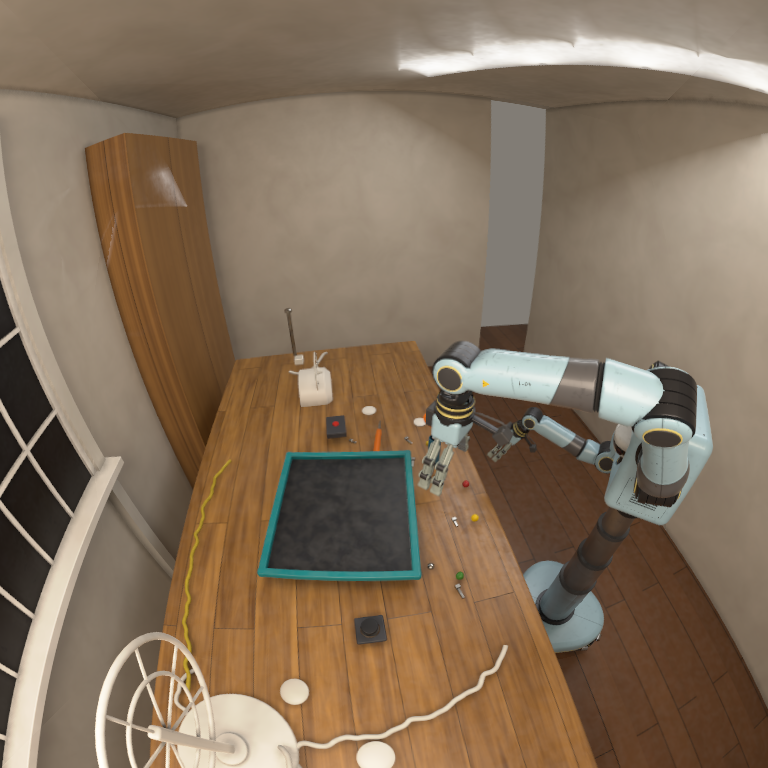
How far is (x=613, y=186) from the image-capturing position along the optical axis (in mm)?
2019

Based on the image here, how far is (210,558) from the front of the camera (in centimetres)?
116.3

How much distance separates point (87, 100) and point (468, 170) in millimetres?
2733

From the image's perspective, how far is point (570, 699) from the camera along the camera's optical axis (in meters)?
0.703

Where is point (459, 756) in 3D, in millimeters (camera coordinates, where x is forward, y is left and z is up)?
(615, -196, -966)

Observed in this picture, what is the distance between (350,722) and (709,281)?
2457mm

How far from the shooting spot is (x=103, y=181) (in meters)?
1.232

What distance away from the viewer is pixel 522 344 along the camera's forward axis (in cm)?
403.5

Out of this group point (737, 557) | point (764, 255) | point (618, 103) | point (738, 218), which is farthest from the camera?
point (618, 103)

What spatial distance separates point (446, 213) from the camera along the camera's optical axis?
2883 millimetres

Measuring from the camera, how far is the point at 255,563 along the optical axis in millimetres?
1161

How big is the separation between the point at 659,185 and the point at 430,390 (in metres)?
1.920

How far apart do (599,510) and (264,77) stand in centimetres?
338.9

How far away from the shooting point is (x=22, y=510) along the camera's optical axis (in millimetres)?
768

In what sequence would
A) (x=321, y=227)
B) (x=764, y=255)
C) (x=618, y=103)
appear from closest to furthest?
(x=764, y=255) < (x=618, y=103) < (x=321, y=227)

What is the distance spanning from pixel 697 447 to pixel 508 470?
6.288ft

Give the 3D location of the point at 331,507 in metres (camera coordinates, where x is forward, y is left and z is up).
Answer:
(1.319, 0.193, -0.454)

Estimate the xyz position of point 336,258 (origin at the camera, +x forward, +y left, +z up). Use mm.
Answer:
(2970, 393, 1038)

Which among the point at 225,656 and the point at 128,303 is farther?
the point at 128,303

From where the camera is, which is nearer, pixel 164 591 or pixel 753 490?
pixel 753 490

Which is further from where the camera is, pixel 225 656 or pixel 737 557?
pixel 737 557

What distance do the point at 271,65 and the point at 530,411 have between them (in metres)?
2.062

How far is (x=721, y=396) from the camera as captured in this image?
1442 mm
